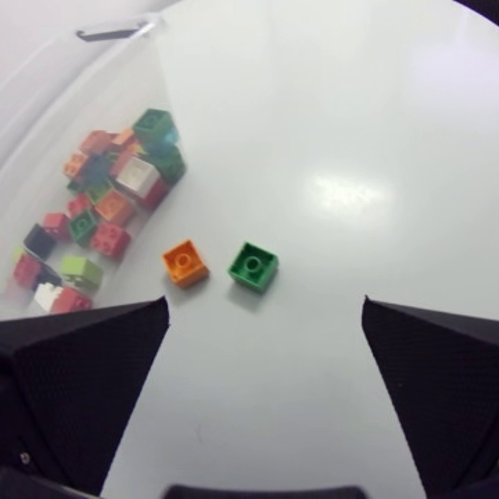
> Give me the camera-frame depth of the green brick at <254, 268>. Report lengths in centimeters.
27.3 centimeters, roughly.
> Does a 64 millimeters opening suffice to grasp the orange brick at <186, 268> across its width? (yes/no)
yes
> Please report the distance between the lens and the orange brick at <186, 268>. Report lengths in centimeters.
The depth is 27.0 centimeters.
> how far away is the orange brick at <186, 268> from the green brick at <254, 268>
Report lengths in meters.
Looks like 0.060 meters.
